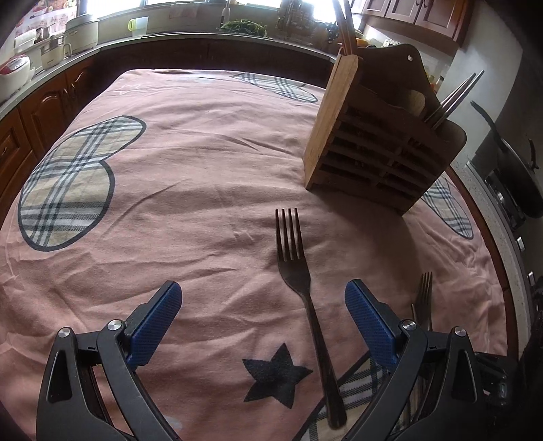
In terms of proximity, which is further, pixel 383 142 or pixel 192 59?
pixel 192 59

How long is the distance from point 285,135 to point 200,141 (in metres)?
0.110

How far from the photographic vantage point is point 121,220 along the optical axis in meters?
0.139

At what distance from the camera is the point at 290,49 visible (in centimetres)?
88.9

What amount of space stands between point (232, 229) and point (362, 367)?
5.81 inches

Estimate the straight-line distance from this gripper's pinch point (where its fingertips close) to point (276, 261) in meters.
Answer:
0.026

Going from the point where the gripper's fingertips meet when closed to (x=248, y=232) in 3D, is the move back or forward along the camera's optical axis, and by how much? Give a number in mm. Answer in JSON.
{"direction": "forward", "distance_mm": 30}

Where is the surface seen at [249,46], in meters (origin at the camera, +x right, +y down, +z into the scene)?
(-0.067, -0.984, 0.864)

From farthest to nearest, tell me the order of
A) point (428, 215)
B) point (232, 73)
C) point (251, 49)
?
1. point (251, 49)
2. point (232, 73)
3. point (428, 215)

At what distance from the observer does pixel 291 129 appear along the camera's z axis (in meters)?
0.270

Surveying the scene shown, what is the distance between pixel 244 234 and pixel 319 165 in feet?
0.314

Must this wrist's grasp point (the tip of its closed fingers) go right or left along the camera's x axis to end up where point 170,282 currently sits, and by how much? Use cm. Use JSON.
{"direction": "left", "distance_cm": 5.0}

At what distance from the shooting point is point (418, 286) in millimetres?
162

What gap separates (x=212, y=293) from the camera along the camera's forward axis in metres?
0.126

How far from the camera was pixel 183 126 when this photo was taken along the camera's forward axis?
9.03 inches

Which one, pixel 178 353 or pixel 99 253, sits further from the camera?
pixel 99 253

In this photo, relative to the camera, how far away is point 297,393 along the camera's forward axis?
99 mm

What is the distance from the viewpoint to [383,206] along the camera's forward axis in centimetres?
21.9

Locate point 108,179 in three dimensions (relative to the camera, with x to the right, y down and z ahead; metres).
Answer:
(-0.145, -0.040, 0.157)

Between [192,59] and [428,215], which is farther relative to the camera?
[192,59]

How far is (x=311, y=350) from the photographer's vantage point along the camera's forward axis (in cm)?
11.7

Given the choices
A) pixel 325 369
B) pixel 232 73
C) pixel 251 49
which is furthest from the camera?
pixel 251 49

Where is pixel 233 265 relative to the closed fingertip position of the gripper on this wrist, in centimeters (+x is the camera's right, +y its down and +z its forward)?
(-1.9, -0.5, 1.1)

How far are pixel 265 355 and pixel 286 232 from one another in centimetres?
9.5

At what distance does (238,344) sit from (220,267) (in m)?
0.053

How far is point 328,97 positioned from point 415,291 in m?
0.209

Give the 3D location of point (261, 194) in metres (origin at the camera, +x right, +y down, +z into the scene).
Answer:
(0.000, -0.025, 0.186)
